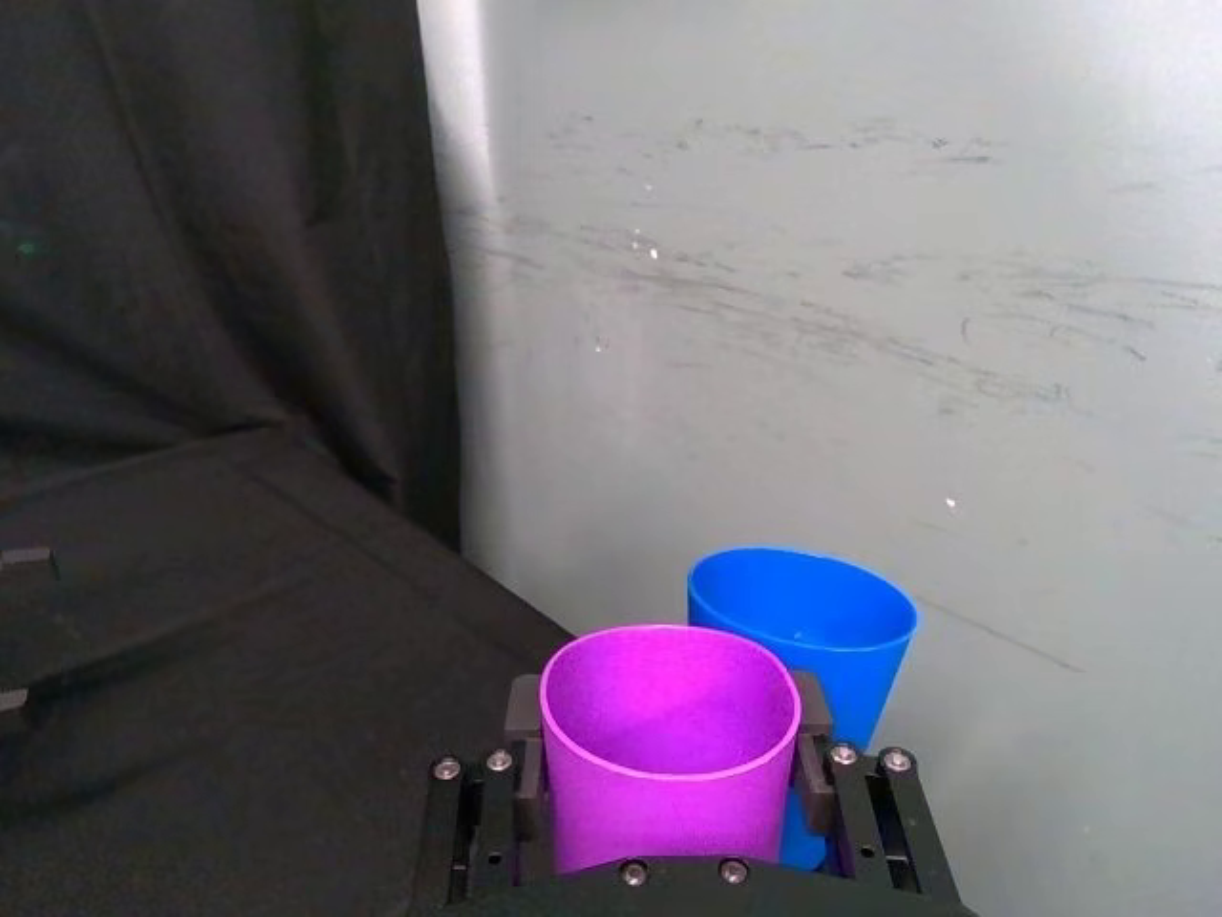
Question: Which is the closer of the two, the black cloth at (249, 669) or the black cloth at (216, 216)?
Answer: the black cloth at (249, 669)

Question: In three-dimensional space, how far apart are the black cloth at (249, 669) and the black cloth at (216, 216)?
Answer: 43.1 cm

